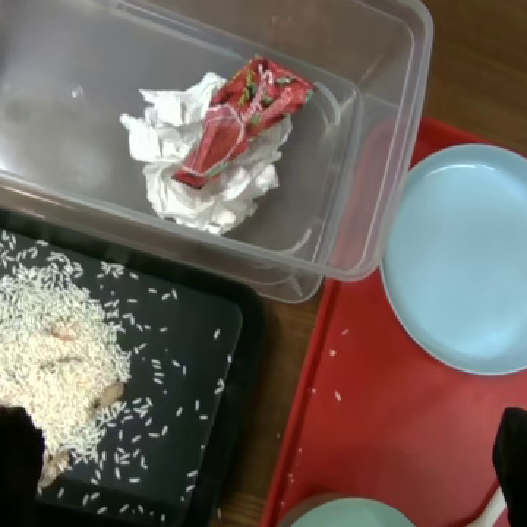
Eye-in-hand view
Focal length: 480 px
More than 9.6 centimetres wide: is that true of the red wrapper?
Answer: no
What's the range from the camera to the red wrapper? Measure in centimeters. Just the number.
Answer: 34.6
